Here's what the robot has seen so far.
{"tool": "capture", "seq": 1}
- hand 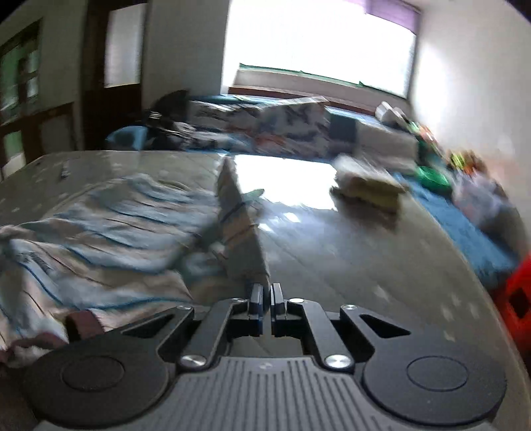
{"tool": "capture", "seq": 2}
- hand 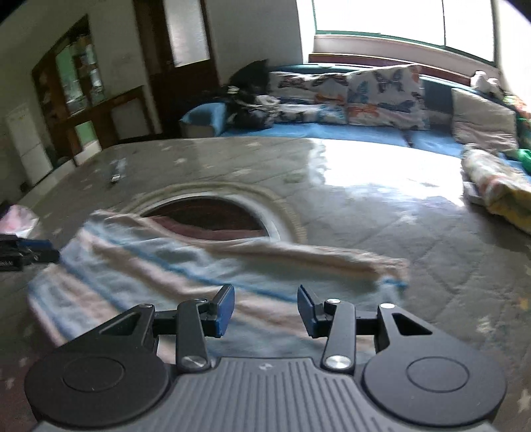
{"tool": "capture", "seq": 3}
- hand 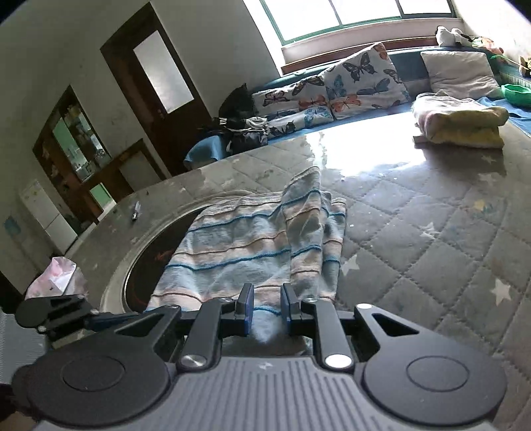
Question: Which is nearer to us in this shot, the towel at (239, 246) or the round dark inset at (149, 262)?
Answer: the towel

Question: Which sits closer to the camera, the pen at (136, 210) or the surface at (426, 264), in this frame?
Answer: the surface at (426, 264)

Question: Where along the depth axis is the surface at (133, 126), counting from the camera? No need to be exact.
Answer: ~2.5 m

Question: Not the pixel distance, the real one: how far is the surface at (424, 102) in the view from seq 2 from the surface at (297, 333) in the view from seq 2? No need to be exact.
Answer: ~1.9 m

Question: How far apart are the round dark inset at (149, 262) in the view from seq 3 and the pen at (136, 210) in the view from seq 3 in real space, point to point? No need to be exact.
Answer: ~0.3 m

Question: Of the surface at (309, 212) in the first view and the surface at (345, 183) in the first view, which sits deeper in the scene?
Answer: the surface at (345, 183) in the first view

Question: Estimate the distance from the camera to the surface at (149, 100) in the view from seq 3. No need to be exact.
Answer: ~2.5 m

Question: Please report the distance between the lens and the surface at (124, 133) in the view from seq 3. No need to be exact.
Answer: ~2.6 m

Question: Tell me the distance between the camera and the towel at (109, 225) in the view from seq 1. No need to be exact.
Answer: ~0.3 m

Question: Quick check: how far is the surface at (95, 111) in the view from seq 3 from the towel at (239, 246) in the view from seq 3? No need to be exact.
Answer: ~3.5 m

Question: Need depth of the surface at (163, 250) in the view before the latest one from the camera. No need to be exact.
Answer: ~0.3 m

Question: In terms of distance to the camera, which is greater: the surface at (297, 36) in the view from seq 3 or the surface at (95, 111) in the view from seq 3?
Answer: the surface at (95, 111) in the view from seq 3

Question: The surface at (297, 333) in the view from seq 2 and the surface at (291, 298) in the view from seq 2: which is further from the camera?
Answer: the surface at (291, 298) in the view from seq 2

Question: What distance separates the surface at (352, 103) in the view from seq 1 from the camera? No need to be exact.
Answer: ~2.4 m

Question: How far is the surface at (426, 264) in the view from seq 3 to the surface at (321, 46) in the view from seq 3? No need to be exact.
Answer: ~2.7 m

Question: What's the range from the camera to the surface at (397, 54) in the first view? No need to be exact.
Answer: ~2.1 m

